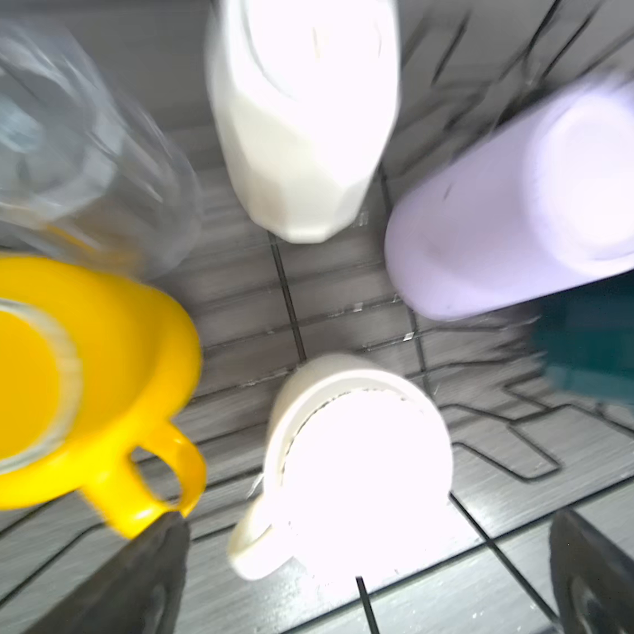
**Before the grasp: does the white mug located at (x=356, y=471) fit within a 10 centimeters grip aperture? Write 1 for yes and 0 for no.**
1

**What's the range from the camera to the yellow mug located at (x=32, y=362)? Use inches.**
4.4 inches

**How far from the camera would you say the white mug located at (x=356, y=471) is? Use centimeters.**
15.1 centimeters

